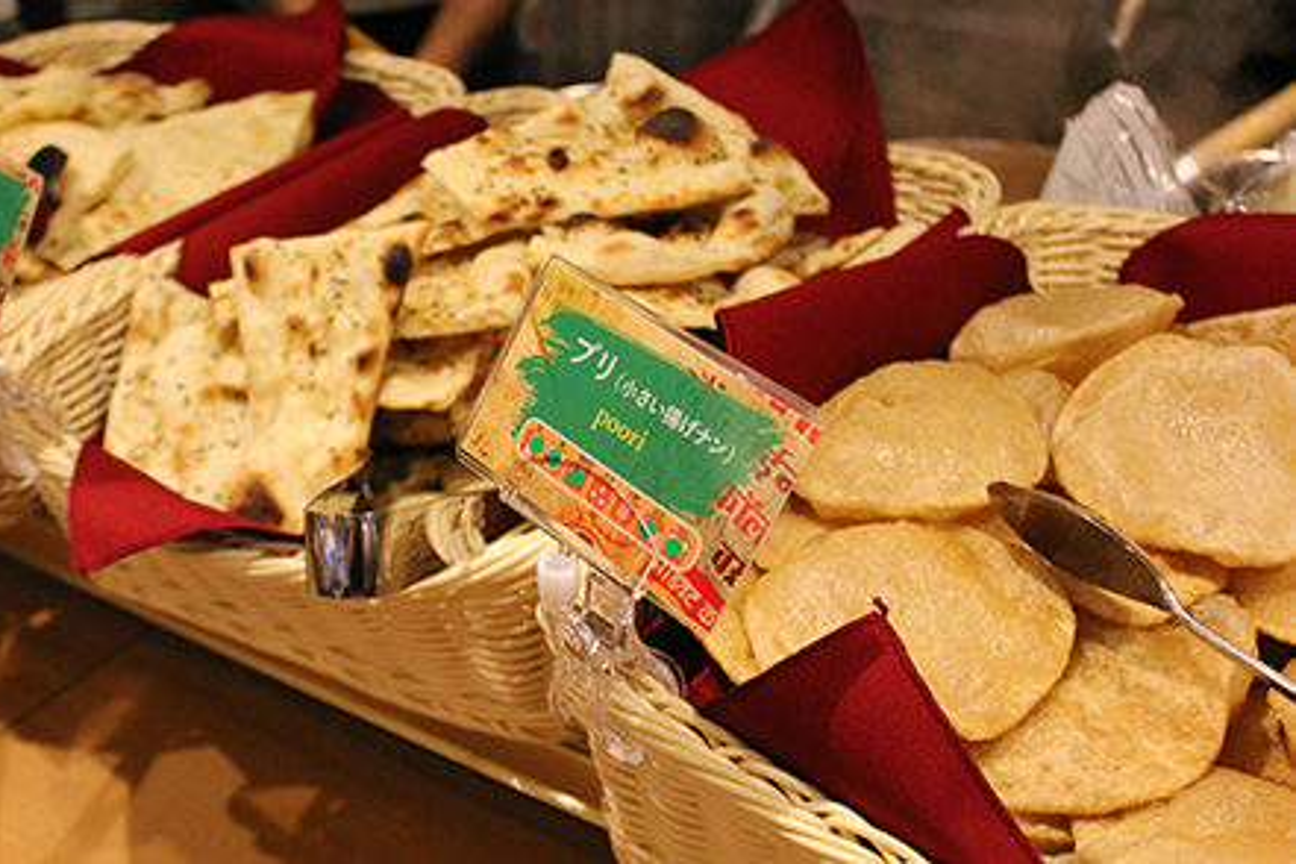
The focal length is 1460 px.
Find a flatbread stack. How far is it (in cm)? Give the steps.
Position in the image: (456, 286)
Endpoints: (113, 445), (774, 145)
Size in pixels = √((774 - 113)² + (445 - 145)²) = 726 px
Physical size ≈ 28.8 cm
Depth = focal length × physical size / size in pixels = 1460 × 28.8 / 726 = 57.9 cm
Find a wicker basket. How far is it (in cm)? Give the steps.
Position in the image: (271, 598)
Endpoints: (95, 580), (994, 192)
Size in pixels = √((994 - 95)² + (580 - 192)²) = 979 px
Physical size ≈ 35.1 cm
Depth = focal length × physical size / size in pixels = 1460 × 35.1 / 979 = 52.3 cm
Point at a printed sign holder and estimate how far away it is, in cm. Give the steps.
Position in the image: (630, 477)
Endpoints: (612, 289), (636, 759)
Size in pixels = √((636 - 612)² + (759 - 289)²) = 471 px
Physical size ≈ 12.7 cm
Depth = focal length × physical size / size in pixels = 1460 × 12.7 / 471 = 39.4 cm
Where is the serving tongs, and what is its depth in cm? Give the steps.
Position in the image: (398, 524)
Endpoints: (307, 556), (495, 492)
Size in pixels = √((495 - 307)² + (556 - 492)²) = 199 px
Physical size ≈ 6.4 cm
Depth = focal length × physical size / size in pixels = 1460 × 6.4 / 199 = 47.0 cm
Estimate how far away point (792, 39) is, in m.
0.684
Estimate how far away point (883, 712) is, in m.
0.389
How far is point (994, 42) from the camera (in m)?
0.854
